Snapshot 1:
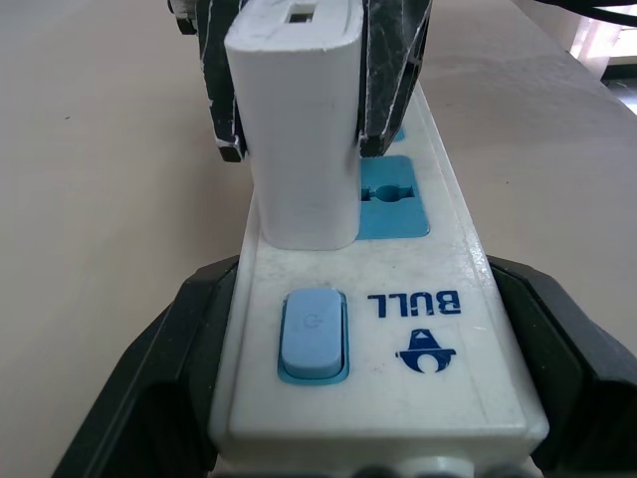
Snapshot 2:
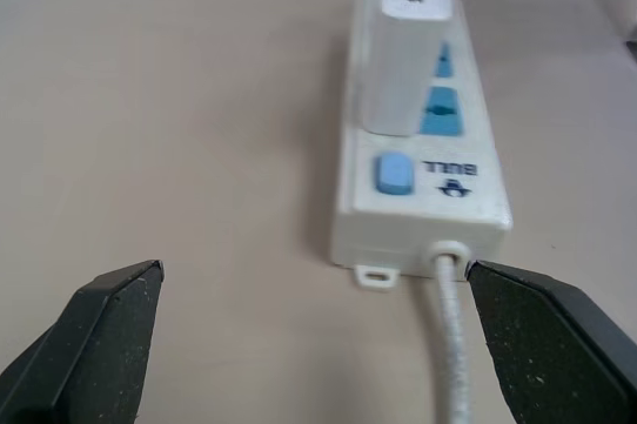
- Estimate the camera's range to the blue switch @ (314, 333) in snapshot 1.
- It's roughly 7.3 centimetres from the lens.
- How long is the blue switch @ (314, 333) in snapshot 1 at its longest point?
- I'd put the blue switch @ (314, 333) in snapshot 1 at 1.8 centimetres.
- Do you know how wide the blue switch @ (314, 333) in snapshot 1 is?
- I'd say 1.2 centimetres.
